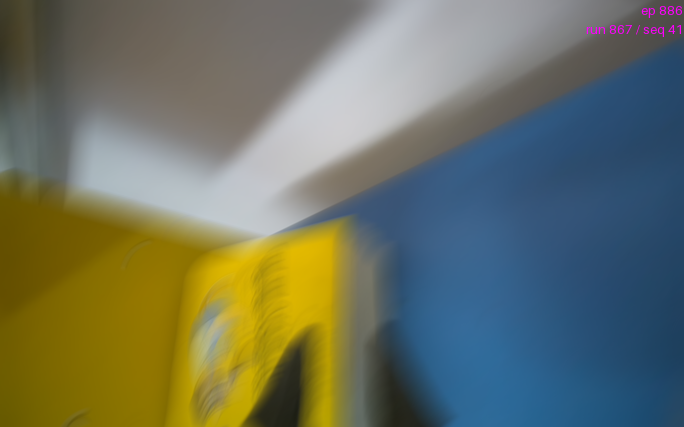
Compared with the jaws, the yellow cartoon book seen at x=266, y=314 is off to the left.
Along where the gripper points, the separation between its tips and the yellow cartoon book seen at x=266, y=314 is 5.2 centimetres.
